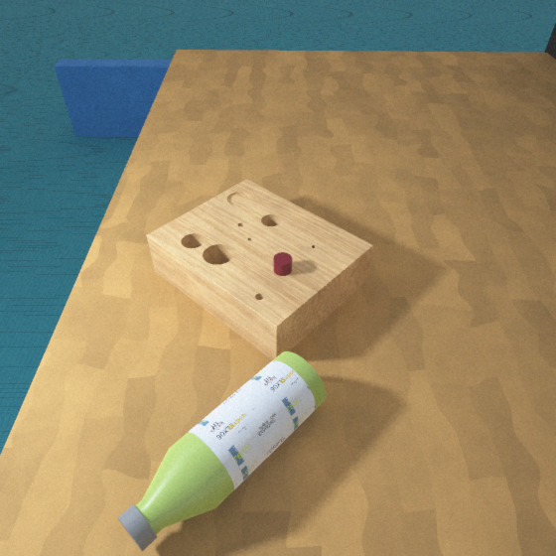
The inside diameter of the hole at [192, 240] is 27 mm.
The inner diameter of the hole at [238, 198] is 30 mm.
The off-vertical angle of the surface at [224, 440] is 76°.
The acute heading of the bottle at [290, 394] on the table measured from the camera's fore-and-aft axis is 43°.
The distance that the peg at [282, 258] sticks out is 16 mm.
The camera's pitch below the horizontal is 44°.
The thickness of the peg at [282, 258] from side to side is 20 mm.
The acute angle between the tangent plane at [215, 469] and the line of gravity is 53°.
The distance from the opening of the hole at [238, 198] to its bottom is 3 mm.
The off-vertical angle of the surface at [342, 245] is 90°.
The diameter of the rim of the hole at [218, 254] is 35 mm.
